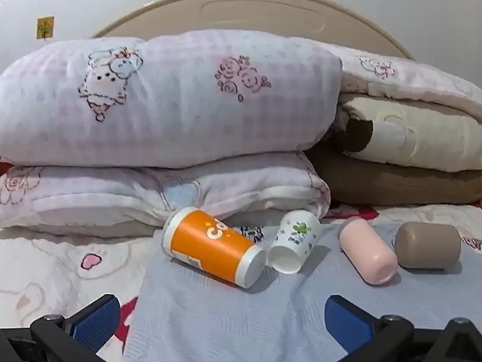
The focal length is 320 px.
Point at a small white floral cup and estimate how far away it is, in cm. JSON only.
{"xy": [294, 241], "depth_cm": 43.2}
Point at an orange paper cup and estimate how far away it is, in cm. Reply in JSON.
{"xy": [211, 248], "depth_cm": 42.0}
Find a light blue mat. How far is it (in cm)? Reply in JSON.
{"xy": [228, 327], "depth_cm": 36.4}
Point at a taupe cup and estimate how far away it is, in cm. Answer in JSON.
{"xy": [427, 244], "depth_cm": 41.7}
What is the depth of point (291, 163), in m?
0.55
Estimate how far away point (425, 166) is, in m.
0.65
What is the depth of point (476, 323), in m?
0.33
